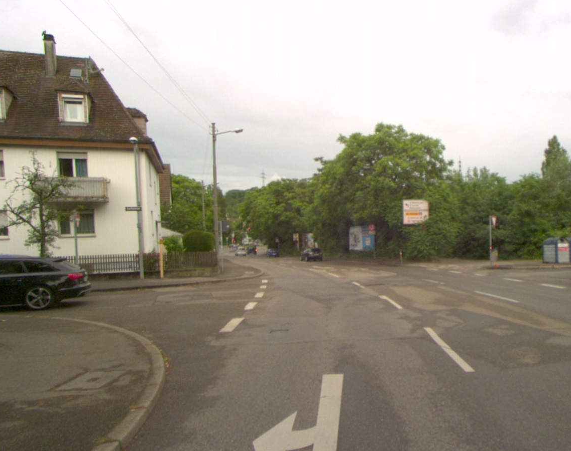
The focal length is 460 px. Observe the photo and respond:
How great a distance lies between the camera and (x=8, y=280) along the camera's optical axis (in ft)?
43.6

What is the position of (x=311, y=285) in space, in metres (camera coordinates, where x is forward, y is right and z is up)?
(19.37, 1.27, -2.58)

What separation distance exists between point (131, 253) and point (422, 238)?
19.5 m

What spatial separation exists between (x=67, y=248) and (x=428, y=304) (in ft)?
63.3

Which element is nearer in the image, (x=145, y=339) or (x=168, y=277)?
(x=145, y=339)

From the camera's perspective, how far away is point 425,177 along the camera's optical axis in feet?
122

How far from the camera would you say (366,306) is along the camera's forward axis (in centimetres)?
1256

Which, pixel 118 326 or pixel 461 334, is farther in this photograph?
pixel 118 326

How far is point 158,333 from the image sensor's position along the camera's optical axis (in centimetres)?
977

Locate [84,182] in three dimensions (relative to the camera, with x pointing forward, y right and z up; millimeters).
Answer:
(24043, -9281, 1927)

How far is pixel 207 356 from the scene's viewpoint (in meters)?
7.56

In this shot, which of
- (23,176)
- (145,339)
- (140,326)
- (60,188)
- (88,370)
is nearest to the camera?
(88,370)

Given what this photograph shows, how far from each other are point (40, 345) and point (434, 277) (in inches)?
685

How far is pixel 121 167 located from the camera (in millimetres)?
25311

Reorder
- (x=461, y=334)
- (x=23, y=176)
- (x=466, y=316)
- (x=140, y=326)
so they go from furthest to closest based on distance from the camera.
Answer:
(x=23, y=176), (x=140, y=326), (x=466, y=316), (x=461, y=334)

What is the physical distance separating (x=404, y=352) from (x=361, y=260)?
3477cm

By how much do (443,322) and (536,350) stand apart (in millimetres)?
2894

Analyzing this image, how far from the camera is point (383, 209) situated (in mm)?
38977

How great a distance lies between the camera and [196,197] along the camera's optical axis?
7883cm

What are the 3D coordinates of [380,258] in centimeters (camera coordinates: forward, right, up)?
(3960, 880, -293)

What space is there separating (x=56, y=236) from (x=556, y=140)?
5131 cm

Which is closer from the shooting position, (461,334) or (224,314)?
(461,334)

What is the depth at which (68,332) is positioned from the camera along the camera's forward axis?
31.8 feet
